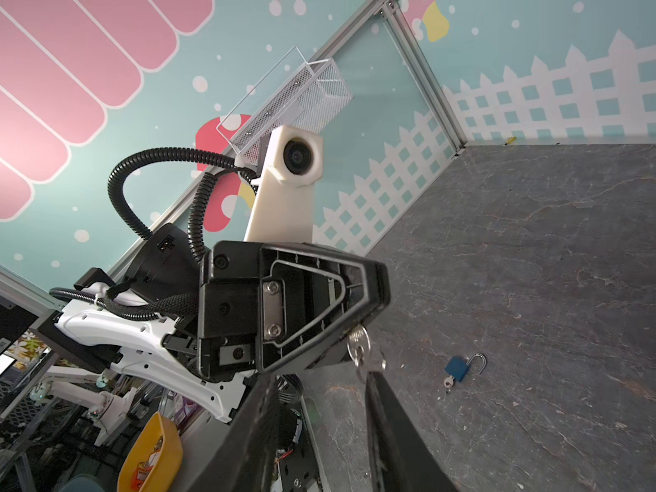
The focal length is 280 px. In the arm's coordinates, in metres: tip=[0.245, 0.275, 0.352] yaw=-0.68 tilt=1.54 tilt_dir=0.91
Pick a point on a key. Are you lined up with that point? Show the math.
Key: pixel (358, 342)
Going straight down, the gripper lands: below the picture
Gap right in the picture ~ 0.008 m
Gap up in the picture ~ 0.028 m
Picture right, in the arm's axes = (cos(yaw), sin(yaw)) = (cos(-0.68), sin(-0.68)) = (0.778, -0.629)
Picture up, in the arm's axes = (-sin(yaw), cos(yaw)) = (0.629, 0.778)
Move = gap right * picture right + gap up * picture up = 0.008 * (0.778, -0.629) + 0.028 * (0.629, 0.778) = (0.024, 0.017) m
New position = tip + move = (0.245, 0.275) + (0.024, 0.017) = (0.269, 0.292) m
Distance to move = sqrt(0.024**2 + 0.017**2) = 0.029 m
Lined up (within 0.02 m)? 0.029 >= 0.02, so no
